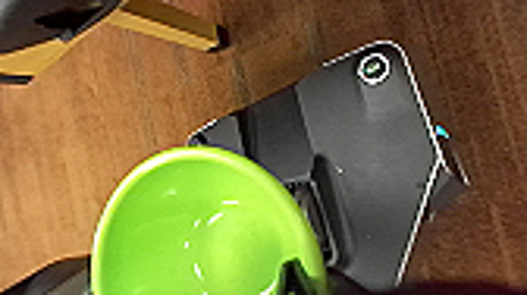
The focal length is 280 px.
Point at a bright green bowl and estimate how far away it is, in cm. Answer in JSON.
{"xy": [205, 227], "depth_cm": 17.2}
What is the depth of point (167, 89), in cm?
130.0
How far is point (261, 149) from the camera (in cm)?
73.4
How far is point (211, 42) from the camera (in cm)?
99.0
